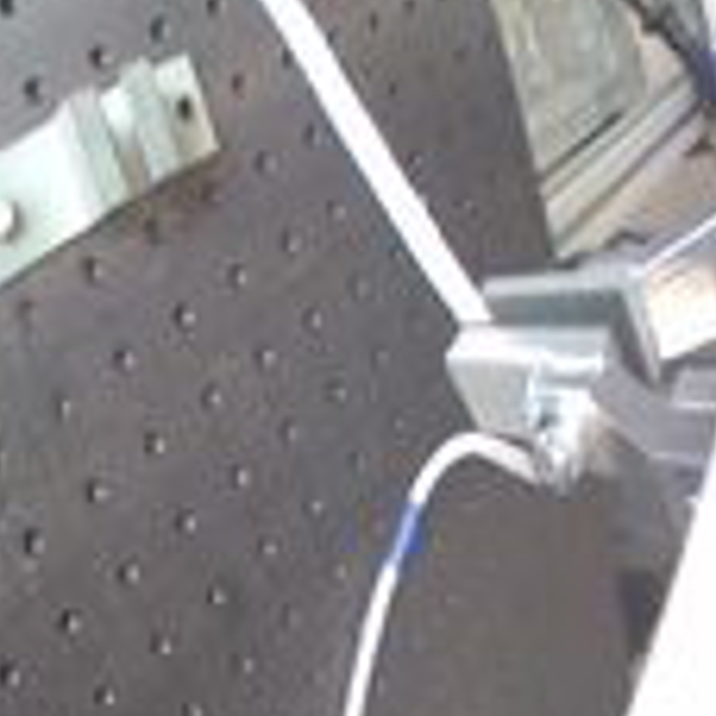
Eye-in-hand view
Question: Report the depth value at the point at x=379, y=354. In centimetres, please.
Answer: 29.5cm

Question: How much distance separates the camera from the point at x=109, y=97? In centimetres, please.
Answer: 21.4cm

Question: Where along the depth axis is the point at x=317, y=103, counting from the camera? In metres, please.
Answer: 0.271m

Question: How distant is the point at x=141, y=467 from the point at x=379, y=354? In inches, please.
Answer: 4.5in

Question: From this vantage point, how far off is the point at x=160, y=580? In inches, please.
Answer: 9.1in

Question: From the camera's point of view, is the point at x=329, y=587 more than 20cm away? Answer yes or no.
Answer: yes

